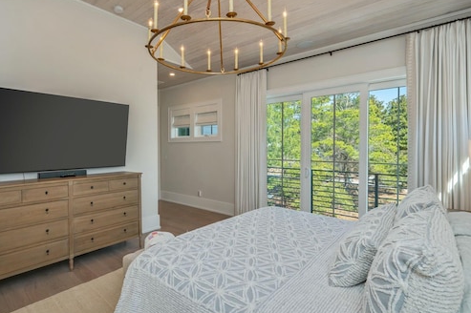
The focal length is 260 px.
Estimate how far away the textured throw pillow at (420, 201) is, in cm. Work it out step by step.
Endpoints: (394, 217), (446, 209)
True span ≈ 32.3 cm
Apparent span = √((446 − 394)² + (217 − 209)²) = 53 px
Depth = focal length × true span ÷ apparent span = 260 × 32.3 ÷ 53 = 158.5 cm
